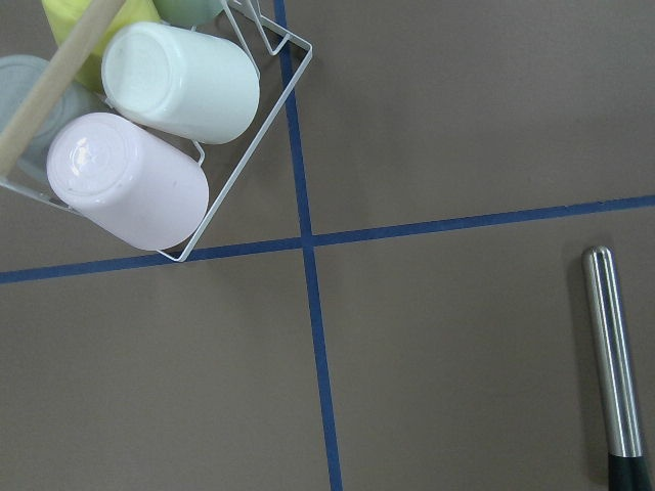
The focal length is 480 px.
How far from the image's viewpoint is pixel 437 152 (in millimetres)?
434

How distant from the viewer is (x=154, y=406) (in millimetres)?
410

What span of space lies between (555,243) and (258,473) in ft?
1.076

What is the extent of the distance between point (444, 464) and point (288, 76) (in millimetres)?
372

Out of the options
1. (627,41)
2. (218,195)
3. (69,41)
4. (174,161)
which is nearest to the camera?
(69,41)

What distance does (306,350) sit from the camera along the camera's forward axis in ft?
1.364

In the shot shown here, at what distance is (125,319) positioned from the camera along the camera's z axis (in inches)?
16.41

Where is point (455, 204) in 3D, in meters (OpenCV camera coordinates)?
(0.115, -0.040, 0.429)

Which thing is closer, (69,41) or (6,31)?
(69,41)

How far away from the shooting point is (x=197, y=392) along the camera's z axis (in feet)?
1.350

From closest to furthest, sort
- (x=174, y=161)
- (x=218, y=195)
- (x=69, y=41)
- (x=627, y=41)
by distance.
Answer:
(x=69, y=41), (x=174, y=161), (x=218, y=195), (x=627, y=41)

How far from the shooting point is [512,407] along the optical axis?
0.412m

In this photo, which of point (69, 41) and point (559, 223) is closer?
point (69, 41)

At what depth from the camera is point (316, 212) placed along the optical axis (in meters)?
0.428

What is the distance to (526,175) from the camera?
1.417ft

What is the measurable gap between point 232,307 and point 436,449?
0.703 ft

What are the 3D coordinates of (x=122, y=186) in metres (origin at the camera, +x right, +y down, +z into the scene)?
(-0.112, -0.034, 0.260)

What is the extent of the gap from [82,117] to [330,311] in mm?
244

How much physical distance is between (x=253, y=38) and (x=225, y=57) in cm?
15.4

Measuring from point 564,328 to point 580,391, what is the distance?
2.17 inches

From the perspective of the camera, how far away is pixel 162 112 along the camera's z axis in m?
0.275

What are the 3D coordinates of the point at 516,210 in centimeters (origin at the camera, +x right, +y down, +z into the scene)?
(17.0, -3.4, 42.9)
